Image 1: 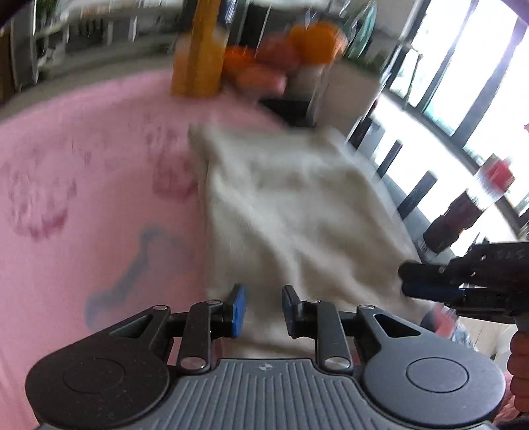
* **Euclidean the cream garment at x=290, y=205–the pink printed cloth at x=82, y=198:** 21.2 centimeters.
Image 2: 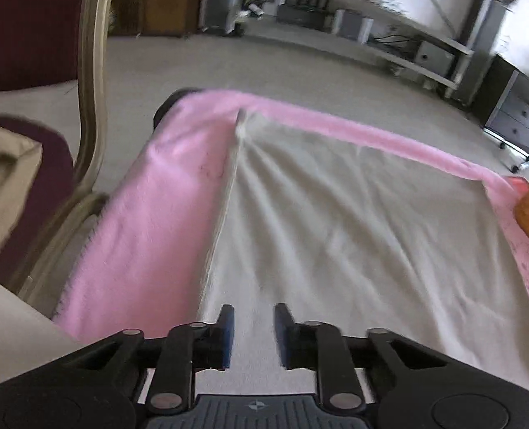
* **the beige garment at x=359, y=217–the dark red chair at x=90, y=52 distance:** 31.4 centimeters.
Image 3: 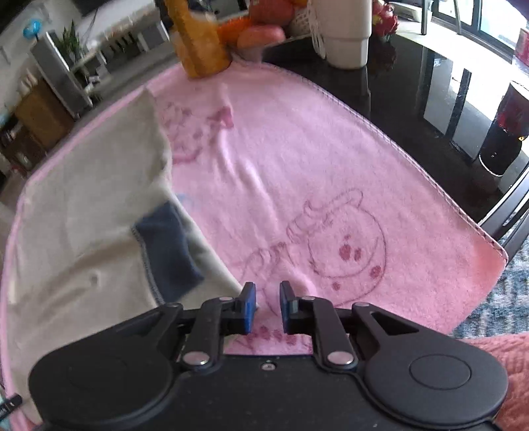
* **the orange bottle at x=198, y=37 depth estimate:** 30.1 centimeters.
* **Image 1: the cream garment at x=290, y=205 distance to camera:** 21.7 centimeters.
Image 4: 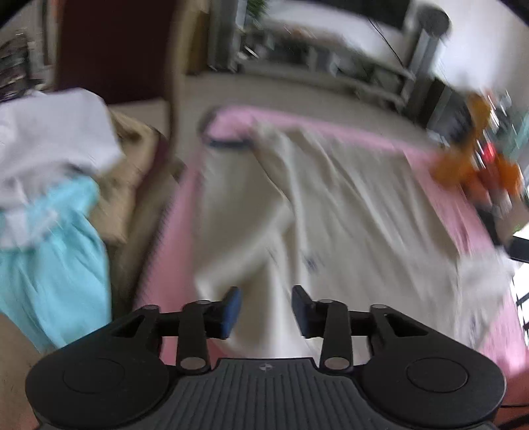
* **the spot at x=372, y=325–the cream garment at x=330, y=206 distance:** 30.5 centimeters.
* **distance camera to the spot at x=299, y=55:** 180.4 centimeters.
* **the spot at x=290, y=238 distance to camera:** 32.0 centimeters.
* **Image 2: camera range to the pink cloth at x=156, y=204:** 26.3 centimeters.
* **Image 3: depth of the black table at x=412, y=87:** 26.2 centimeters.
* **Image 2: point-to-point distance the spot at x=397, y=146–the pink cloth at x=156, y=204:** 34.3 centimeters.
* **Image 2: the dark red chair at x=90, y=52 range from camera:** 23.4 centimeters.
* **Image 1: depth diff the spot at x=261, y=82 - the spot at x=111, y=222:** 15.3 centimeters.
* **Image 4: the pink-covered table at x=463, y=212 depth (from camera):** 45.7 centimeters.
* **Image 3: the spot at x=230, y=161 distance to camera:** 24.4 centimeters.
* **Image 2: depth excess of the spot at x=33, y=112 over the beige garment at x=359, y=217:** 74.2 centimeters.
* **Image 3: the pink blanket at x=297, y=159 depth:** 22.7 centimeters.
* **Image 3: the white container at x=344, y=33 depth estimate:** 25.5 centimeters.
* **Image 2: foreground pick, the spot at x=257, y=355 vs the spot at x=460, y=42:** The spot at x=257, y=355.
